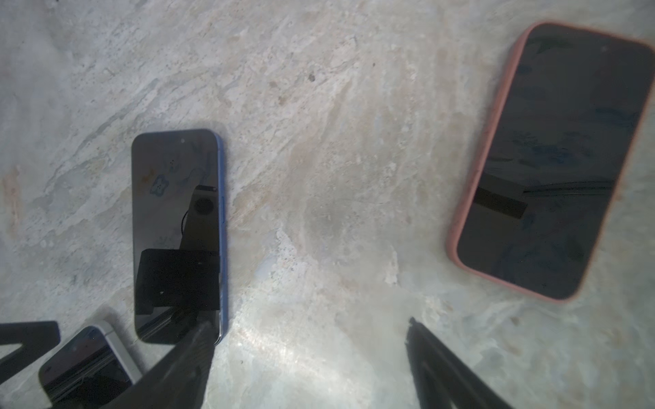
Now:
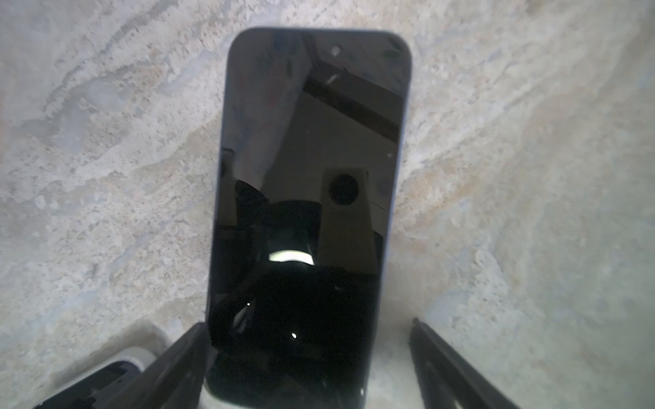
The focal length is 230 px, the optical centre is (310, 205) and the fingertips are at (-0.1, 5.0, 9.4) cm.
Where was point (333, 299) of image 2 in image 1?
[198, 269]
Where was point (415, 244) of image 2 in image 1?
[245, 233]
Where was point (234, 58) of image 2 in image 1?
[135, 151]
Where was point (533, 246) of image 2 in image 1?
[304, 224]
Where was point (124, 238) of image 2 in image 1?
[90, 256]
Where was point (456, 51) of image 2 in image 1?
[249, 128]
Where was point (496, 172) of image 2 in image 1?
[279, 187]
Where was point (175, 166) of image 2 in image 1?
[115, 211]
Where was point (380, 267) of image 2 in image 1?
[219, 248]
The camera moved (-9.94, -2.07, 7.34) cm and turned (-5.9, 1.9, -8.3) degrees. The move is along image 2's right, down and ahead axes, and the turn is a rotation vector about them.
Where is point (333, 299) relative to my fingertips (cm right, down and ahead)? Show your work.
Same point in image 1: (198, 269)
Lens distortion: small
With the camera's turn undone = (198, 269) rotated by (5.9, -1.9, 8.3) degrees = (184, 228)
Parallax in x = 184 − 333 = -149 px
Pixels from centre = 184 − 310 = -126 px
Depth = (focal length × move right − pixels from centre × move ahead) / parallax = (230 × (-9.94) − (-126) × 7.34) / (-149) = (-2286.2 − (-924.84)) / (-149) = -1361.36 / (-149) = 9.1 cm
Right of the camera ≈ 0.9 cm
Down from the camera ≈ 3.5 cm
Offset = (right, down, depth) − fingertips = (0.9, 3.5, 9.1) − (-0.1, 5.0, 9.4) = (1.0, -1.5, -0.3) cm
Between the fingers? maybe
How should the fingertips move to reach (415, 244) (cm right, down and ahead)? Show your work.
Same point in image 1: (245, 233)
Lens distortion: small
With the camera's turn undone = (245, 233) rotated by (5.9, -1.9, 8.3) degrees = (235, 199)
Parallax in x = 235 − 415 = -180 px
Pixels from centre = 235 − 310 = -75 px
Depth = (focal length × move right − pixels from centre × move ahead) / parallax = (230 × (-9.94) − (-75) × 7.34) / (-180) = (-2286.2 − (-550.5)) / (-180) = -1735.7 / (-180) = 9.6 cm
Right of the camera = (x − centre x) × depth / focal length = (415 − 310) × 9.6 / 230 = 4.4 cm
Down from the camera = (y − centre y) × depth / focal length = (244 − 205) × 9.6 / 230 = 1.6 cm
Offset = (right, down, depth) − fingertips = (4.4, 1.6, 9.6) − (-0.1, 5.0, 9.4) = (4.5, -3.4, 0.2) cm
Between the fingers? no
